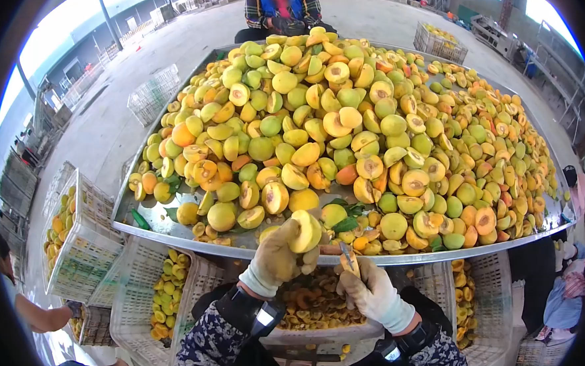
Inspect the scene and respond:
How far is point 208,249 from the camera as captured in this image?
396 millimetres

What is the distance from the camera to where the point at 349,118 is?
42.7 cm

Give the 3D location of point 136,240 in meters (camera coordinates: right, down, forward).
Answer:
(-0.632, 0.221, 0.617)

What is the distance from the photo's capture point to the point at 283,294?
24.74 inches

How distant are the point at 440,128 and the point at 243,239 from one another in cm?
61.6

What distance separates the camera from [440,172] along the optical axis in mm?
405

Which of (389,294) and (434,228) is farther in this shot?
(434,228)

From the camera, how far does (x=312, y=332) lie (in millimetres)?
504

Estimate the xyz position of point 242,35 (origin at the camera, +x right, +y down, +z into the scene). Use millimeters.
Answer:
(-318, -904, 983)

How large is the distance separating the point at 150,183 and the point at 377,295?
0.633 metres

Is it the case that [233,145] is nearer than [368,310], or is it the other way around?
[368,310]

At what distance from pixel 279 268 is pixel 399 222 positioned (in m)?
0.273

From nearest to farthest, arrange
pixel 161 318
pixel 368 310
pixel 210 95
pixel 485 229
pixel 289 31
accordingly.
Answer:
pixel 368 310, pixel 485 229, pixel 210 95, pixel 161 318, pixel 289 31

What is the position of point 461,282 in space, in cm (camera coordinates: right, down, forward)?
(71.6, 41.7, 55.9)

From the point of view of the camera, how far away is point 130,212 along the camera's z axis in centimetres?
50.8

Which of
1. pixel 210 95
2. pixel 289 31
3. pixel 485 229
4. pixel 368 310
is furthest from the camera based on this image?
pixel 289 31

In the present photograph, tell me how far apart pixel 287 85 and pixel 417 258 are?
505 mm

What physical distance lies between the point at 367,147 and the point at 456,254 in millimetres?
330

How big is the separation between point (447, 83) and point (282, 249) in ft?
3.541

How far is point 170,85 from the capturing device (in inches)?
52.43

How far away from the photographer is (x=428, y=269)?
1.950 ft

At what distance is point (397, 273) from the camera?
720mm

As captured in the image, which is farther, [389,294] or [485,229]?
[485,229]
